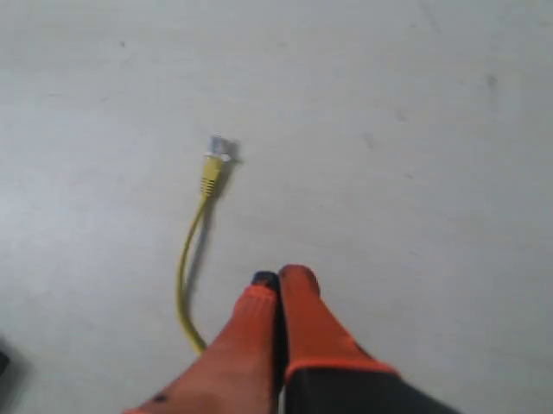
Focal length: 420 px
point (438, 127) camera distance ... 0.261 meters
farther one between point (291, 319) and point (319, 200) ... point (319, 200)
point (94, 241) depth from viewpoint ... 0.285 meters
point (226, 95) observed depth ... 0.290 meters
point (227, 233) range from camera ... 0.271 meters
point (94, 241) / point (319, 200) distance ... 0.151 meters
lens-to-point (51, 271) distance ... 0.286 meters
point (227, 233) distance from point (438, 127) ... 0.146 meters
